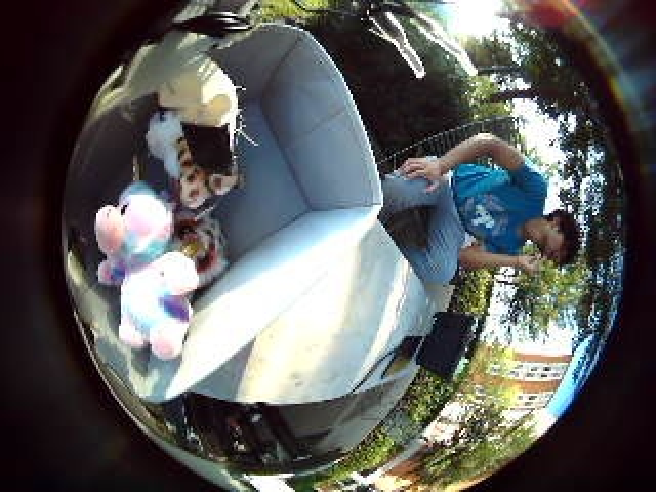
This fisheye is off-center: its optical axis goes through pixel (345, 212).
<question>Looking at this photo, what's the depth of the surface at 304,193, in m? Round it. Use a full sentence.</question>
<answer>The surface at 304,193 lies at roughly 0.25 m from the camera.</answer>
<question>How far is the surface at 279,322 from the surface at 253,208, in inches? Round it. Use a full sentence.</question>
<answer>As the crow flies, the surface at 279,322 to the surface at 253,208 is 8 in.</answer>
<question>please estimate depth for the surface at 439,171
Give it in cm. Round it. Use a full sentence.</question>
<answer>The z-distance from the camera to the surface at 439,171 is 49 cm.</answer>
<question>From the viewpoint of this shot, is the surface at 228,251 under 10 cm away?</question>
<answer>no</answer>
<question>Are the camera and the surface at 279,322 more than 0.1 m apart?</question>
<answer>yes</answer>
